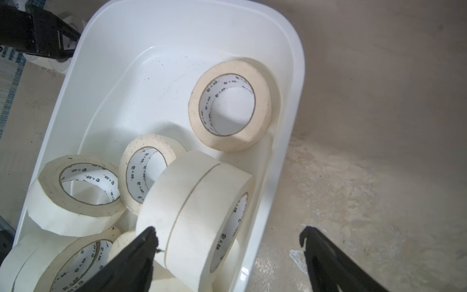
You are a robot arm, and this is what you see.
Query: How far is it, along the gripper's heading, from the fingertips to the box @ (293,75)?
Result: 9.6 centimetres in the pointing direction.
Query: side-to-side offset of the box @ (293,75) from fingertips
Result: Should be 5.5 centimetres to the right.
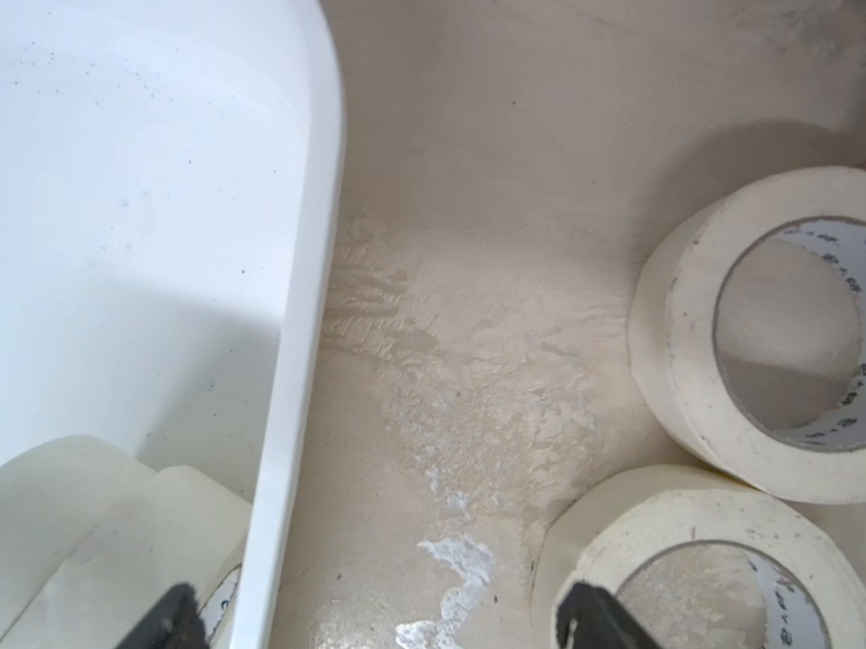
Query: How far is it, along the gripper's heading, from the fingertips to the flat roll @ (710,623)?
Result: 9.0 centimetres in the pointing direction.
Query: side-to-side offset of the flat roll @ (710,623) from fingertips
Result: Should be 13.6 centimetres to the right.
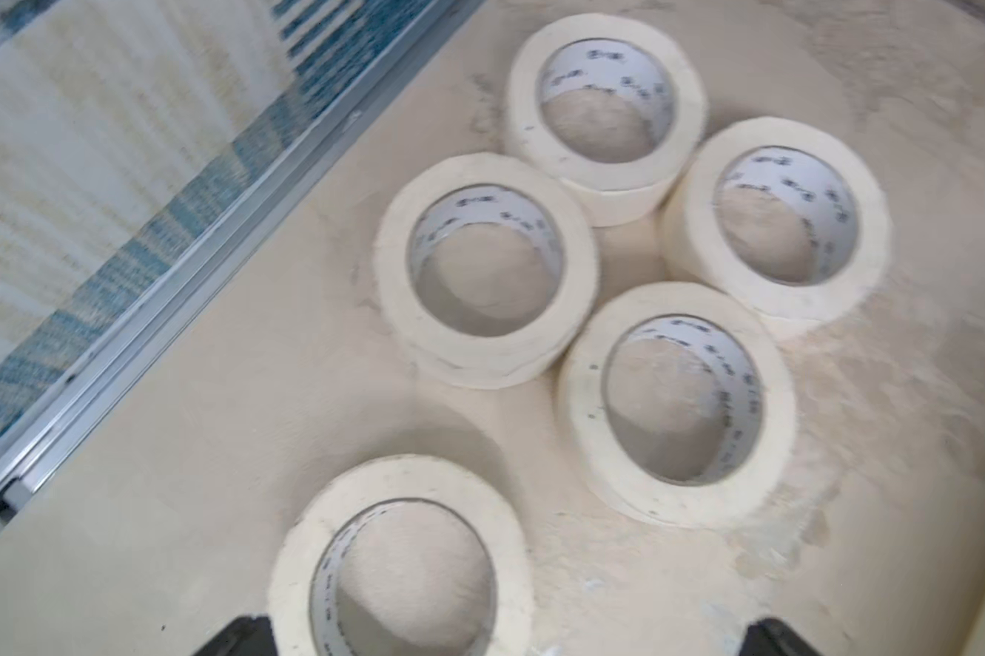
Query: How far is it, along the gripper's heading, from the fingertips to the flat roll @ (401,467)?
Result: 11.9 centimetres in the pointing direction.
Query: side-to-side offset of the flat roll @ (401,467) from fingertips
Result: Should be 5.2 centimetres to the left.
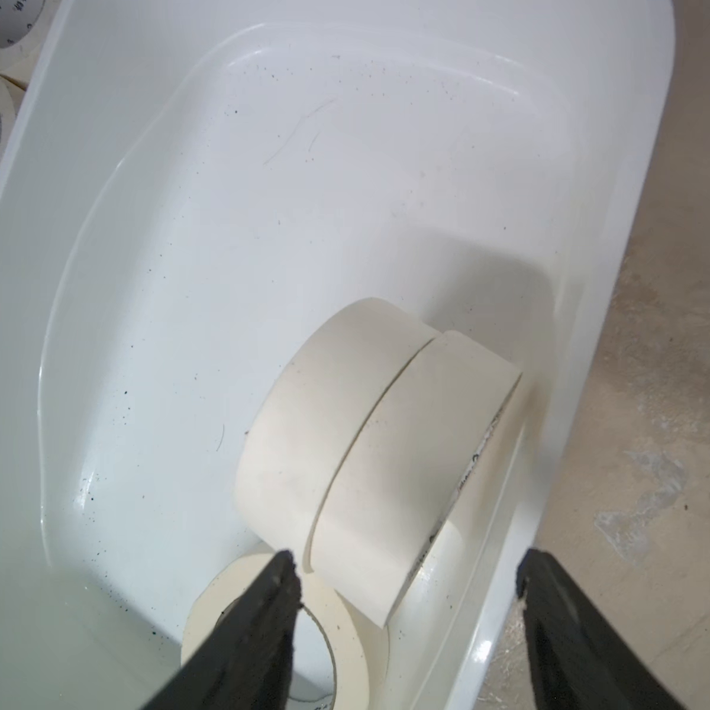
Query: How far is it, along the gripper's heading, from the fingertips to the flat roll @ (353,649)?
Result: 6.0 centimetres in the pointing direction.
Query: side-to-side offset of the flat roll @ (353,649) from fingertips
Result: Should be 3.2 centimetres to the left.
